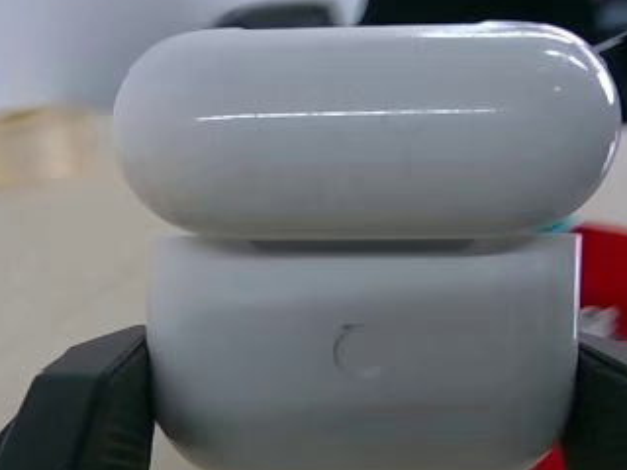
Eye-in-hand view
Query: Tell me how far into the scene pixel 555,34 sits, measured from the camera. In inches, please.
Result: ~3.3 inches.
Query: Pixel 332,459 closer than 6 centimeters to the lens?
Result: No.
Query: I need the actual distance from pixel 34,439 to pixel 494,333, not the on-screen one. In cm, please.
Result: ~4.8 centimeters.
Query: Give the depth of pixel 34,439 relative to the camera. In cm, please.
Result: ~6.8 centimeters.
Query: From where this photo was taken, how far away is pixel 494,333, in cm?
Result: ~8.3 centimeters.
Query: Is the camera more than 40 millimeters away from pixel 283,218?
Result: Yes.
